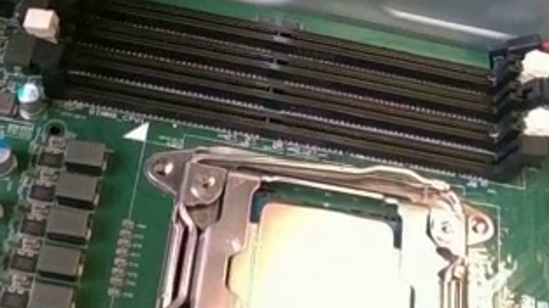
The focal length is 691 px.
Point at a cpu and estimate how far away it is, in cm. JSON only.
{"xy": [329, 285], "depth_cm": 18.1}
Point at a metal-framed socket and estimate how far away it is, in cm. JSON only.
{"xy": [180, 303], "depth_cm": 17.7}
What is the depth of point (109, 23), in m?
0.208
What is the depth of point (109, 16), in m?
0.208
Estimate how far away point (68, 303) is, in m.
0.172
